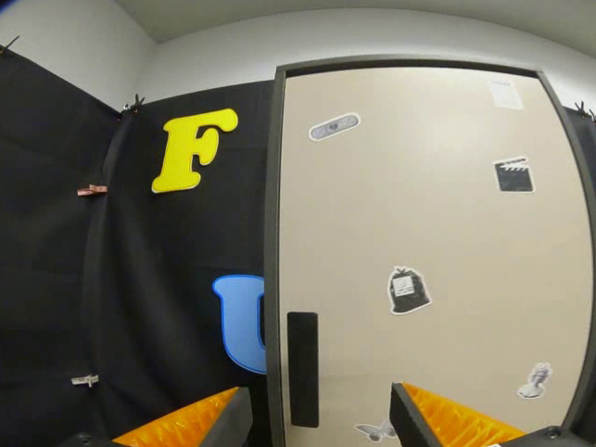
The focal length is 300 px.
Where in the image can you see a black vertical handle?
(303, 369)

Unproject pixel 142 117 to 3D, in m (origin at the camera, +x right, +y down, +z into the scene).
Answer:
(-0.566, -0.458, 0.942)

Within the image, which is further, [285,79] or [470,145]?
[285,79]

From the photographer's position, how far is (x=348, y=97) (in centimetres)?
34.6

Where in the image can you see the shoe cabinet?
(430, 286)

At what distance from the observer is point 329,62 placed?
354 mm

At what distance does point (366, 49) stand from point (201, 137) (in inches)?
26.90

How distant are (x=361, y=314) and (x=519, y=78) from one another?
16.09 inches

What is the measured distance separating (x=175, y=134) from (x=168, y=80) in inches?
14.94

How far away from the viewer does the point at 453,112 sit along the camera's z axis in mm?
304

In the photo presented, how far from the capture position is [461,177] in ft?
0.95

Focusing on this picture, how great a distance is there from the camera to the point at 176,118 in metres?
0.91

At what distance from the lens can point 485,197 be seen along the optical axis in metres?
0.28

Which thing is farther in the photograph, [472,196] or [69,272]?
[69,272]

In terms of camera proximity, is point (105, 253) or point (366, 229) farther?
point (105, 253)

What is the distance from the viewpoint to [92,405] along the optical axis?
0.59 metres

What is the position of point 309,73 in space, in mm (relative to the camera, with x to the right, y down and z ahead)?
(10, -235, 367)

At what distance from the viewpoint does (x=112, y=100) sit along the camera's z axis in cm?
92.1

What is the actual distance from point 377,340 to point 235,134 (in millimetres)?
771
